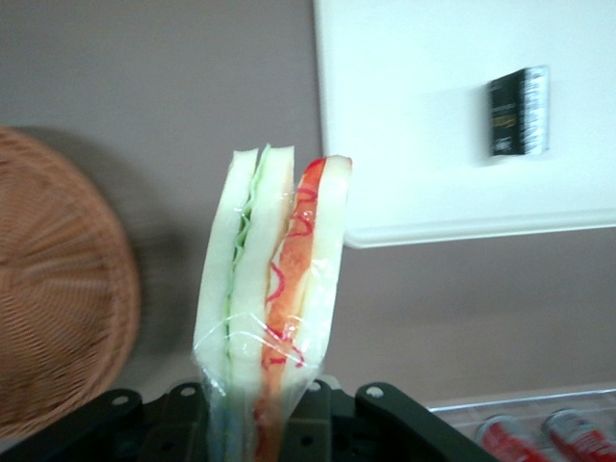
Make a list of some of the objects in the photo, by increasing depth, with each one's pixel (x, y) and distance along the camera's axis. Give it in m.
- small black box: [519, 100], 0.315 m
- white tray: [403, 93], 0.361 m
- round wicker basket: [69, 285], 0.373 m
- red and white can: [577, 438], 0.417 m
- red and white can: [501, 436], 0.420 m
- white tray: [599, 407], 0.444 m

